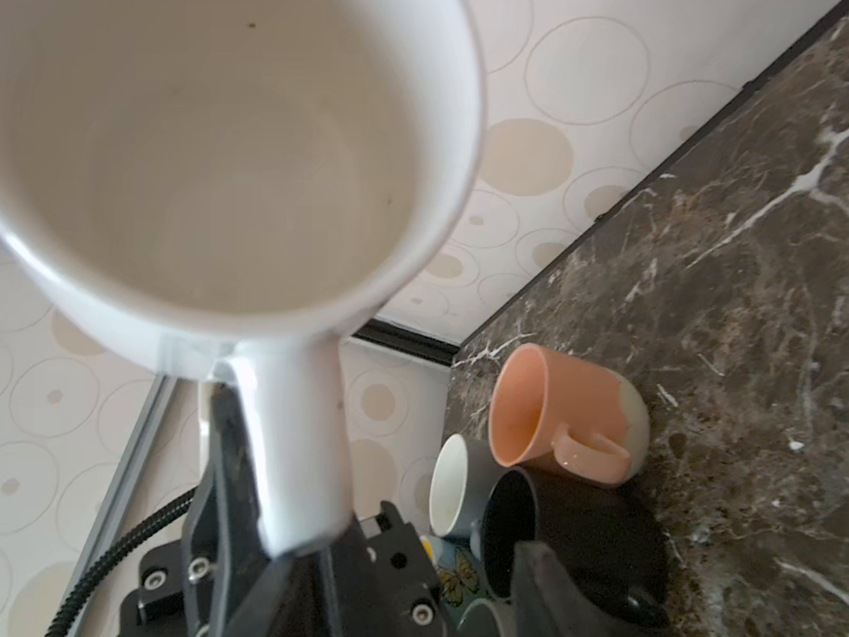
In the camera's view, shifting the gripper which way, left or right, would narrow the sideways gap to the mug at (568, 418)?
A) left
B) right
Answer: B) right
From the middle of the image, which direction, right or left, should a sideways sweep go so that it reaches the border having never met the mug?
A) right
B) left
Answer: B) left
